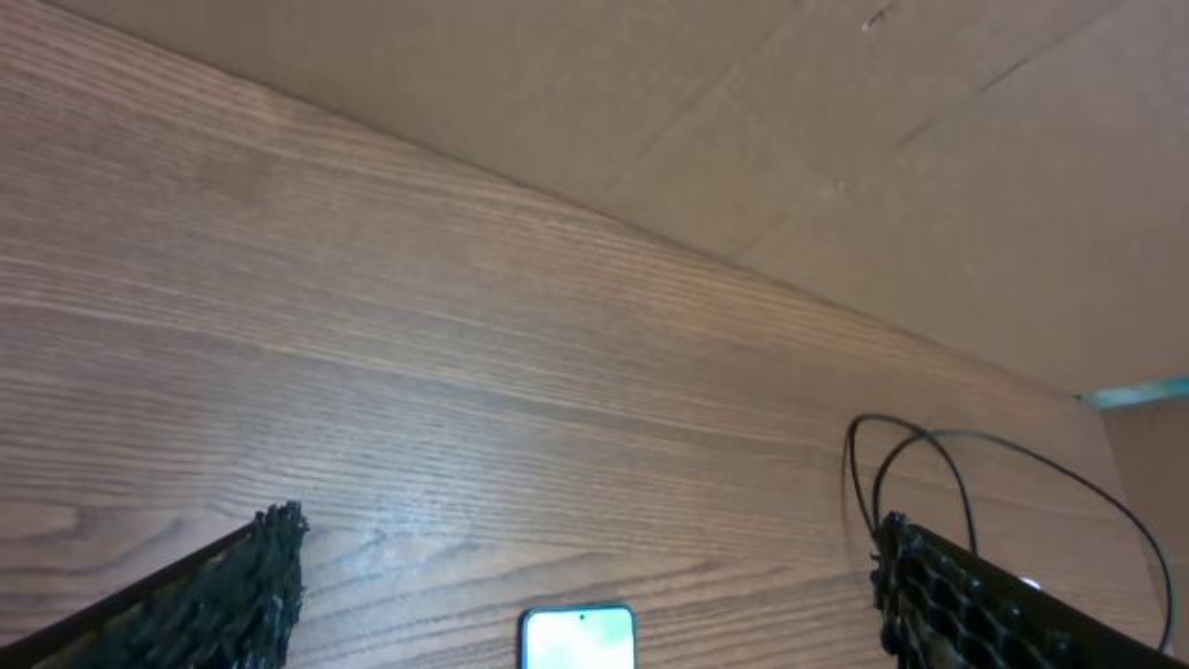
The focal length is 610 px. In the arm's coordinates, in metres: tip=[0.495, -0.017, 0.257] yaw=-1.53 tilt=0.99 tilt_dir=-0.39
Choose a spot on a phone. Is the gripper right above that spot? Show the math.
Phone: pixel (576, 638)
Spot straight below the gripper: (313, 579)
Gap right in the picture ≈ 0.147 m
Gap up in the picture ≈ -0.030 m
Picture right, in the arm's axes = (cos(yaw), sin(yaw)) = (cos(-1.53), sin(-1.53)) = (0.041, -0.999)
Picture up, in the arm's axes = (-sin(yaw), cos(yaw)) = (0.999, 0.041)
Move = gap right × picture right + gap up × picture up = 0.147 × (0.041, -0.999) + (-0.030) × (0.999, 0.041) = (-0.024, -0.148) m
New position = tip + move = (0.495, -0.017) + (-0.024, -0.148) = (0.471, -0.165) m
Length of the move = √((-0.024)² + (-0.148)²) = 0.150 m
Lined up (within 0.02 m)? 0.150 ≥ 0.02, so no
